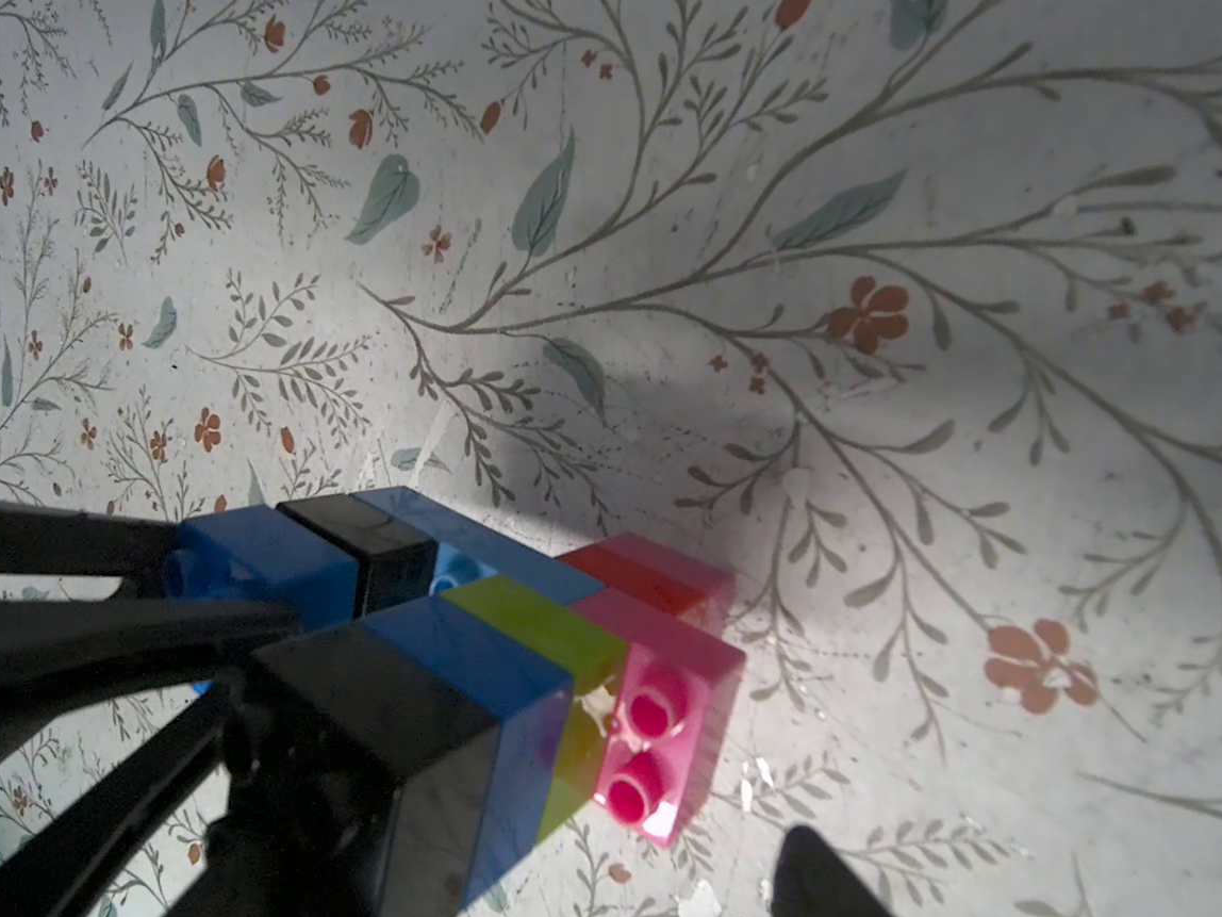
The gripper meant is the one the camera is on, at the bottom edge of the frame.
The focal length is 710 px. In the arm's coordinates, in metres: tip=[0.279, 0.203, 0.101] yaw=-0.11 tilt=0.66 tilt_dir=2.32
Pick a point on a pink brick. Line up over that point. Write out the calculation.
Pink brick: pixel (664, 713)
Spot straight below the gripper: (645, 757)
Gap right in the picture ≈ 0.004 m
Gap up in the picture ≈ 0.008 m
Picture right, in the arm's axes = (cos(yaw), sin(yaw)) = (cos(-0.11), sin(-0.11)) = (0.994, -0.110)
Picture up, in the arm's axes = (-sin(yaw), cos(yaw)) = (0.110, 0.994)
Move = gap right * picture right + gap up * picture up = 0.004 * (0.994, -0.110) + 0.008 * (0.110, 0.994) = (0.005, 0.008) m
Goal = tip + move = (0.279, 0.203) + (0.005, 0.008) = (0.284, 0.211) m
Length of the move = sqrt(0.005^2 + 0.008^2) = 0.009 m
Lined up before moving (within 0.02 m)? 0.009 < 0.02, so yes
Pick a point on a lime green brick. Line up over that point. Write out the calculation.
Lime green brick: pixel (543, 626)
Spot straight below the gripper: (645, 757)
Gap right in the picture ≈ -0.014 m
Gap up in the picture ≈ 0.022 m
Picture right, in the arm's axes = (cos(yaw), sin(yaw)) = (cos(-0.11), sin(-0.11)) = (0.994, -0.110)
Picture up, in the arm's axes = (-sin(yaw), cos(yaw)) = (0.110, 0.994)
Move = gap right * picture right + gap up * picture up = -0.014 * (0.994, -0.110) + 0.022 * (0.110, 0.994) = (-0.011, 0.023) m
Goal = tip + move = (0.279, 0.203) + (-0.011, 0.023) = (0.268, 0.226) m
Length of the move = sqrt((-0.011)^2 + 0.023^2) = 0.025 m
Lined up before moving (within 0.02 m)? 0.025 >= 0.02, so no
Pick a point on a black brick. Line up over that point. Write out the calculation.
Black brick: pixel (378, 713)
Spot straight below the gripper: (645, 757)
Gap right in the picture ≈ -0.014 m
Gap up in the picture ≈ 0.022 m
Picture right, in the arm's axes = (cos(yaw), sin(yaw)) = (cos(-0.11), sin(-0.11)) = (0.994, -0.110)
Picture up, in the arm's axes = (-sin(yaw), cos(yaw)) = (0.110, 0.994)
Move = gap right * picture right + gap up * picture up = -0.014 * (0.994, -0.110) + 0.022 * (0.110, 0.994) = (-0.011, 0.023) m
Goal = tip + move = (0.279, 0.203) + (-0.011, 0.023) = (0.268, 0.226) m
Length of the move = sqrt((-0.011)^2 + 0.023^2) = 0.025 m
Lined up before moving (within 0.02 m)? 0.025 >= 0.02, so no
